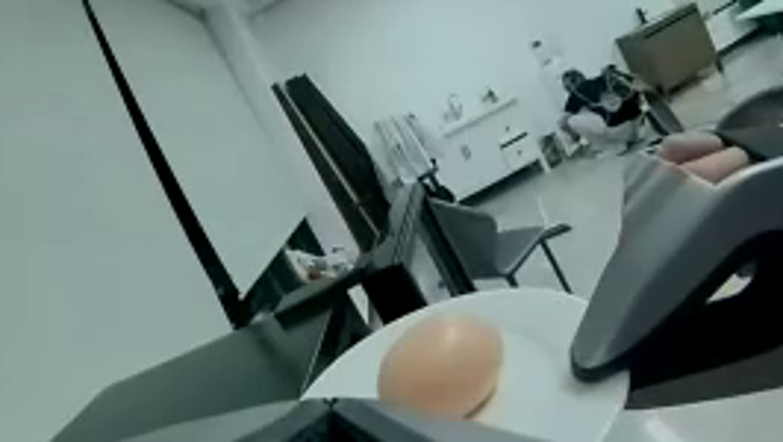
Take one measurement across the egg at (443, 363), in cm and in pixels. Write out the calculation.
Real size ~ 4.1 cm
Opposite edges: (395, 348), (496, 381)
Apparent size = sqrt((496 - 395)**2 + (381 - 348)**2) = 106 px
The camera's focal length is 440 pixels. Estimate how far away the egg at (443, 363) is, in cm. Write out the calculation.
Depth = focal length * real size / apparent size = 440 * 4.1 / 106 = 17.0 cm
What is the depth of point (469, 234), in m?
1.710
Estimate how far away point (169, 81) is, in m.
2.239
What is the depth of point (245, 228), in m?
2.263
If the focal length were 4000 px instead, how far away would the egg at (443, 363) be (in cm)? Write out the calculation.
Depth = focal length * real size / apparent size = 4000 * 4.1 / 106 = 154.7 cm
